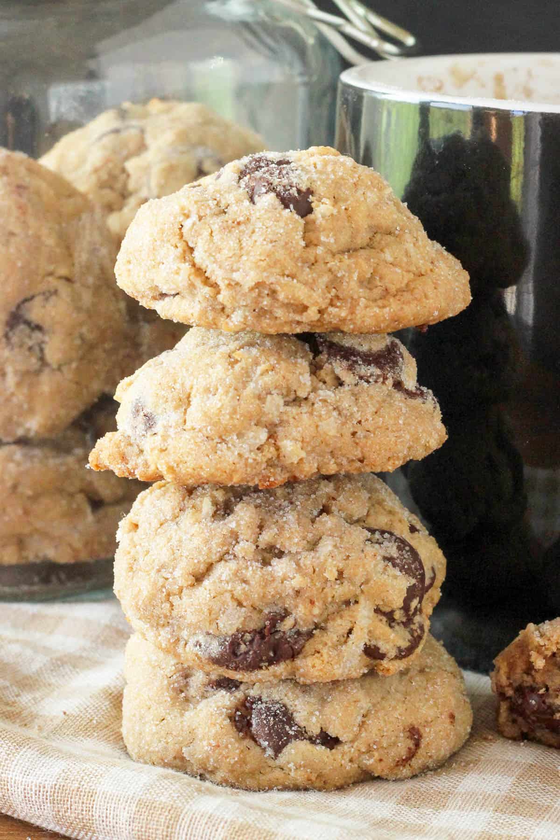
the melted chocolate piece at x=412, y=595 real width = 0.5 inches
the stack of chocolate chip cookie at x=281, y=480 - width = 2.5 inches
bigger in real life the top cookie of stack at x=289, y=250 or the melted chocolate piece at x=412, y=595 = the top cookie of stack
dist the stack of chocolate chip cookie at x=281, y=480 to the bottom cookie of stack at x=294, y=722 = 1.9 inches
